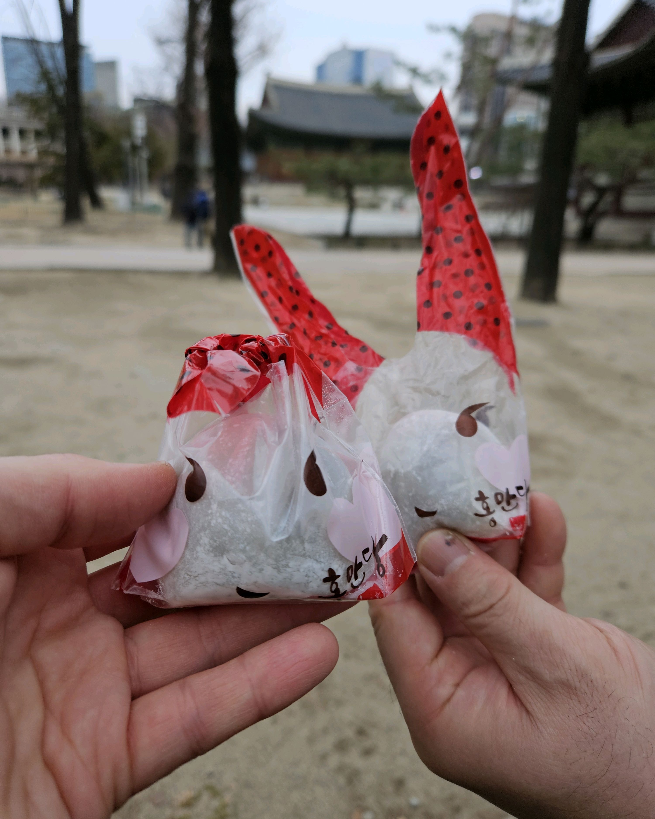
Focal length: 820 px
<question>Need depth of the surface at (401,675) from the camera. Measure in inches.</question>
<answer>10.0 inches</answer>
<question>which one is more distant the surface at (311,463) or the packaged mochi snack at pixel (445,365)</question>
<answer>the packaged mochi snack at pixel (445,365)</answer>
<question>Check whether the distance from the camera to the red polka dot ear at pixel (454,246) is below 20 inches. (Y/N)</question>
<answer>Y</answer>
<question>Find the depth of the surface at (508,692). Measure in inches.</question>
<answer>9.4 inches</answer>
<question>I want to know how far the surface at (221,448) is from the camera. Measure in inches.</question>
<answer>8.9 inches</answer>
